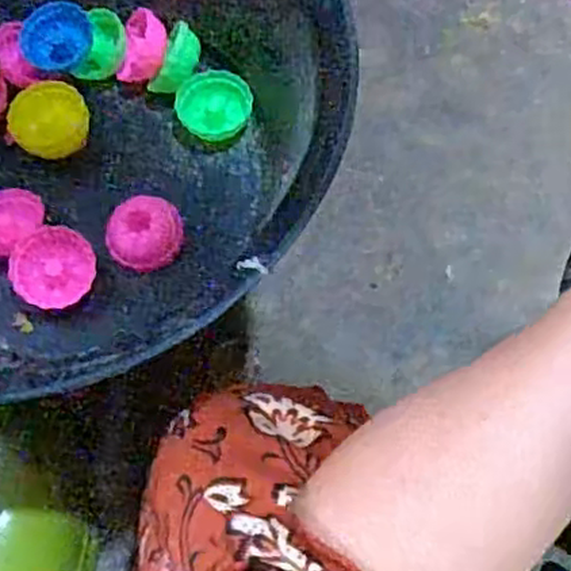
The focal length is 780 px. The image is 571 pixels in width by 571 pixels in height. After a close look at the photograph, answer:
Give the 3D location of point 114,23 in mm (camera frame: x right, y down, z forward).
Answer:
(-143, -218, 635)

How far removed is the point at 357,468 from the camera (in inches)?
11.27

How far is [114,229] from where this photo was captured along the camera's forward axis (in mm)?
588

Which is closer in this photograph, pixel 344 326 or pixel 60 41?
pixel 60 41

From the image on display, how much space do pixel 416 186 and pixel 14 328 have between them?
0.454 metres

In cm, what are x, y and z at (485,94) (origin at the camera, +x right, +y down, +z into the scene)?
(22.7, -21.8, 88.4)

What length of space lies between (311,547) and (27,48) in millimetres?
515

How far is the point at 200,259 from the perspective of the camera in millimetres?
618

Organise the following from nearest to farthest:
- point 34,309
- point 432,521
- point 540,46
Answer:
1. point 432,521
2. point 34,309
3. point 540,46

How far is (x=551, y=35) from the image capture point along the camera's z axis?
2.969 ft

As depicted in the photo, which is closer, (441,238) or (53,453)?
(53,453)

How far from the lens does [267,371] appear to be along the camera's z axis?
761 mm

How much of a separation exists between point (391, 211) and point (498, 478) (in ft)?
1.891

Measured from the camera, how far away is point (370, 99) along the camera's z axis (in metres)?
0.869

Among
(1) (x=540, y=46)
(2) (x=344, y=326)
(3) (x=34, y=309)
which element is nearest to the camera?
(3) (x=34, y=309)

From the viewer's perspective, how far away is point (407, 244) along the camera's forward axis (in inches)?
32.27

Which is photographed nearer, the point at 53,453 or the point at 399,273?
the point at 53,453

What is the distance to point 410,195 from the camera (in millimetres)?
836

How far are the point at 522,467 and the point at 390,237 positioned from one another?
0.560 meters

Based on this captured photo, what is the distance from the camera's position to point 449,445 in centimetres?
27.6

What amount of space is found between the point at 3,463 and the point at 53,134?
0.836 ft

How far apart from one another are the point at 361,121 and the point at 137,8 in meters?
0.311

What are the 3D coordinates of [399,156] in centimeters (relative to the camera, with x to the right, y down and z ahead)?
(12.5, -14.2, 85.0)
